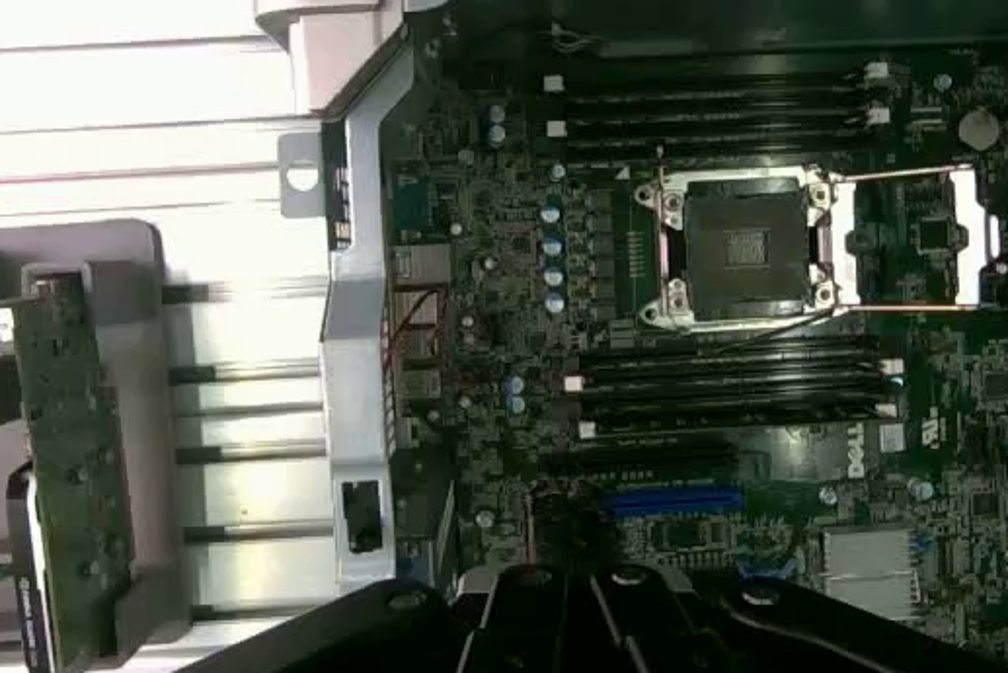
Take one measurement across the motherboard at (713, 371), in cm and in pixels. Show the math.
Real size ≈ 24.2 cm
Opposite edges: (707, 61), (717, 572)
Size in pixels = √((717 - 707)² + (572 - 61)²) = 511 px
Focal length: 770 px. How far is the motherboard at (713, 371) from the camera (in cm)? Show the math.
Depth = focal length × real size / size in pixels = 770 × 24.2 / 511 = 36.5 cm
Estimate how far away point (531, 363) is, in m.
0.361
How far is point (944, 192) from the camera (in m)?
0.363
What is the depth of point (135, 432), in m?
0.372
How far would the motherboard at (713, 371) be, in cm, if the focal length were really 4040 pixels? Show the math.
Depth = focal length × real size / size in pixels = 4040 × 24.2 / 511 = 191.3 cm
